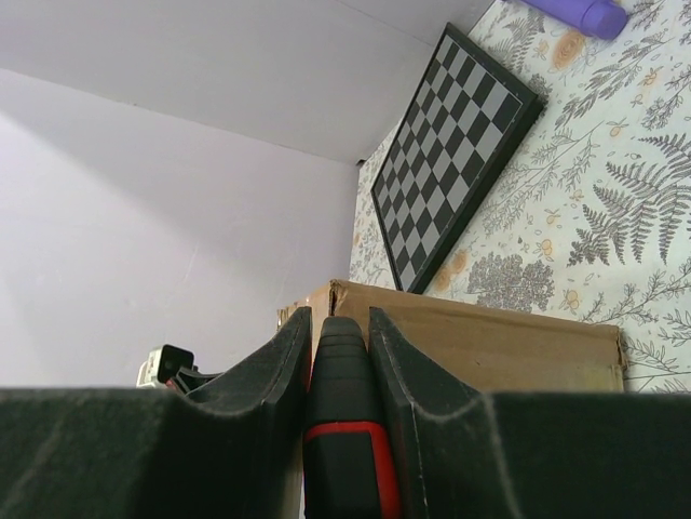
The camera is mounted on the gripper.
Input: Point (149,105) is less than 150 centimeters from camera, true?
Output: yes
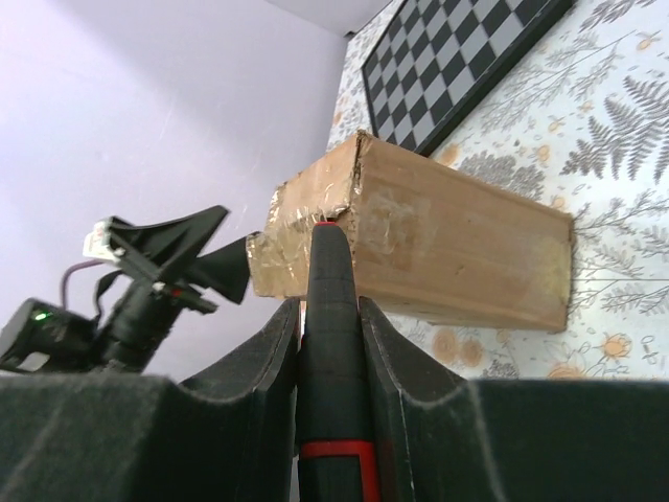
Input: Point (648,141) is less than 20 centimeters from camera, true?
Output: no
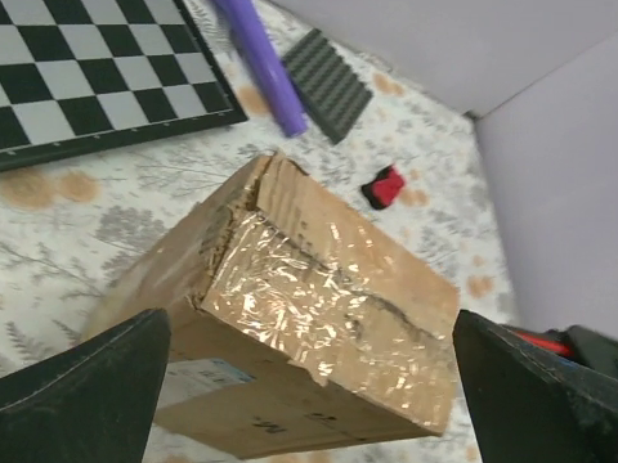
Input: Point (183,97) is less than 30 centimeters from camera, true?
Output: no
